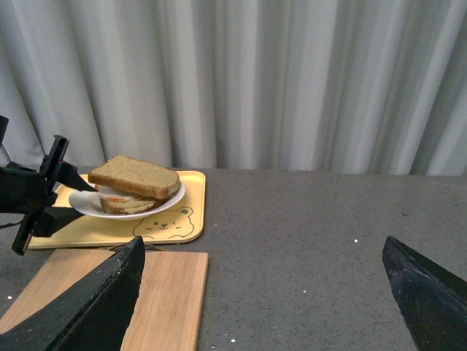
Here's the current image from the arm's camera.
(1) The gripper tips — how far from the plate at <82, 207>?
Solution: 0.449 m
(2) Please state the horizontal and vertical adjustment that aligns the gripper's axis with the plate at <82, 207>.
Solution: 0.255 m left and 0.206 m down
